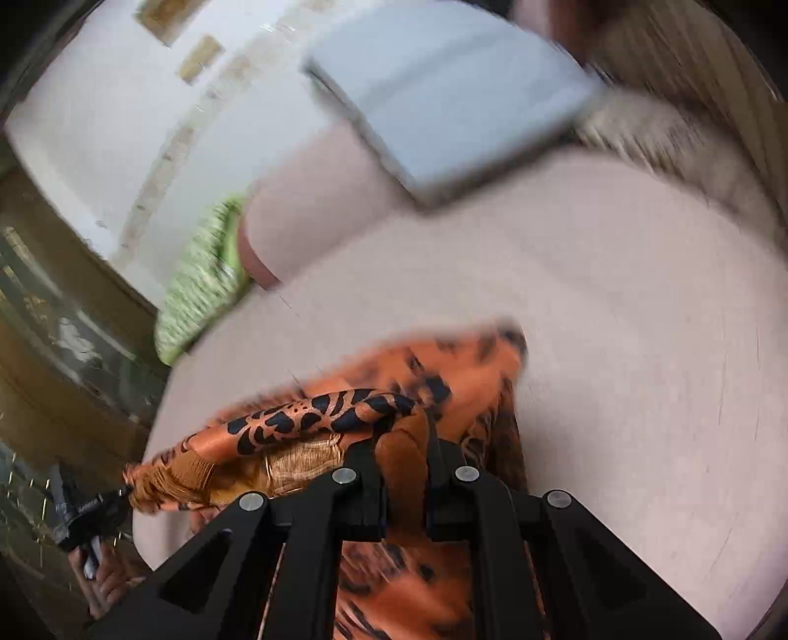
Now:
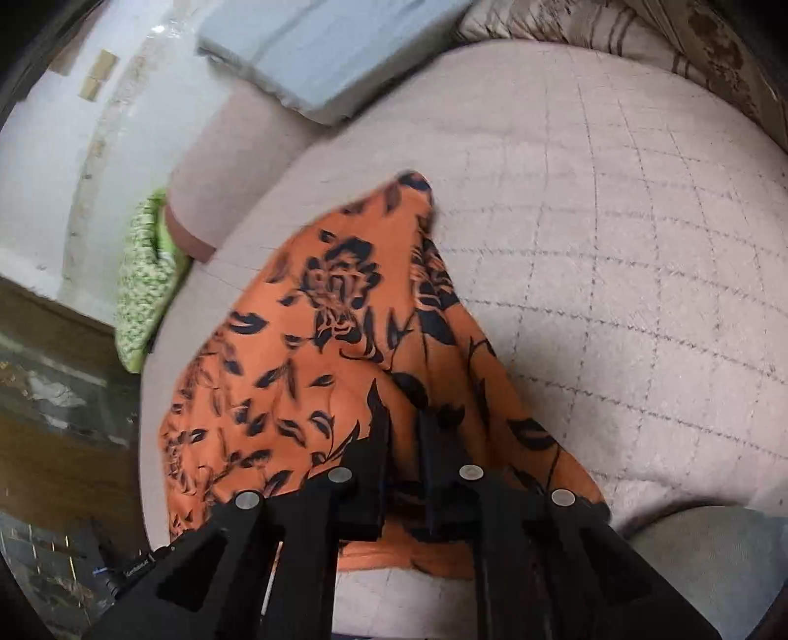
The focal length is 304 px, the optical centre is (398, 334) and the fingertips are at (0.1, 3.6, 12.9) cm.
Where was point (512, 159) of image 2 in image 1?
[613, 340]
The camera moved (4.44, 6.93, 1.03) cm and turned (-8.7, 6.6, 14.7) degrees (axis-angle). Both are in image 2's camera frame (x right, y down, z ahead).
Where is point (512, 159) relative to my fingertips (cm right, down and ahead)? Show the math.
In image 1: (613, 340)
Lens distortion: too large to triangulate
Depth by eye ~ 19.0 cm
Right of the camera ~ 8.6 cm
Down from the camera ~ -13.2 cm
Offset = (right, down, depth) - fingertips = (8.6, -13.2, 19.0) - (0.1, 3.6, 12.9) = (8.5, -16.8, 6.1) cm
Would the fingertips close on that exact spot? no
